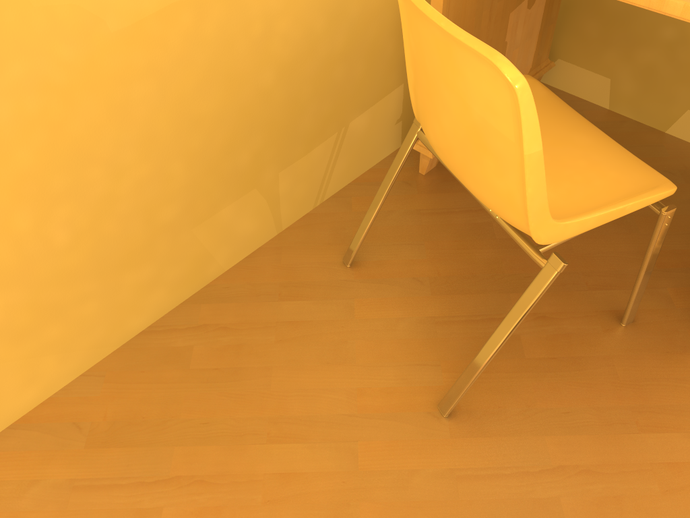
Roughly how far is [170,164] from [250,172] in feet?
0.80

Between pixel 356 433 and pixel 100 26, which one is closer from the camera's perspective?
pixel 100 26

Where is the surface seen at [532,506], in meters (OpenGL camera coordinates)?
(0.37, -0.49, -1.18)

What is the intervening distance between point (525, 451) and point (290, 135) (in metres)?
0.94

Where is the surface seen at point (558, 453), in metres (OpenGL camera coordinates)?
(0.45, -0.41, -1.25)

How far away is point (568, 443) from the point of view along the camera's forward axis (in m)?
1.27

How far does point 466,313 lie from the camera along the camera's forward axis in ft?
4.93

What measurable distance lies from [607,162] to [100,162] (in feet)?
3.34

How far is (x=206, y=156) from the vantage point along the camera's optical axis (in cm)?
137

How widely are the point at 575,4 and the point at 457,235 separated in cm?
90

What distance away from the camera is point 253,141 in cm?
145

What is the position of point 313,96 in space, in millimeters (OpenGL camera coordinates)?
(-80, 416, -1529)

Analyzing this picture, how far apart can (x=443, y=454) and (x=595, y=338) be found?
0.48 metres

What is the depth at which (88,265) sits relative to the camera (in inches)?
50.5

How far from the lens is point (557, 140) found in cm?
128

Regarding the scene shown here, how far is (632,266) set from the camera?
1.58 m

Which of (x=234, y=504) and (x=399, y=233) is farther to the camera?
(x=399, y=233)

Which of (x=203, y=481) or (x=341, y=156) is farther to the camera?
(x=341, y=156)

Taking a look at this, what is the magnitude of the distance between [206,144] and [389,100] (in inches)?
25.9

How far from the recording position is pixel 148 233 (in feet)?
4.47

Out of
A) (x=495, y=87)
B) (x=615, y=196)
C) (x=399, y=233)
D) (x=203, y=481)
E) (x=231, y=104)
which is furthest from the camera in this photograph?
(x=399, y=233)

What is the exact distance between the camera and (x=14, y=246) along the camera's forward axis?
1135 mm

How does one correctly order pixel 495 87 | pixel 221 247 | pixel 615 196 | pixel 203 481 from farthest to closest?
1. pixel 221 247
2. pixel 203 481
3. pixel 615 196
4. pixel 495 87
